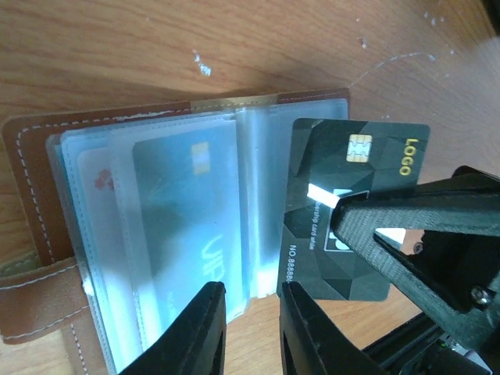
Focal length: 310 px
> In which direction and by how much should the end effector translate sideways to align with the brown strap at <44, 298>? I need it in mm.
left 67
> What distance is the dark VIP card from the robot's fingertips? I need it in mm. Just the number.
64
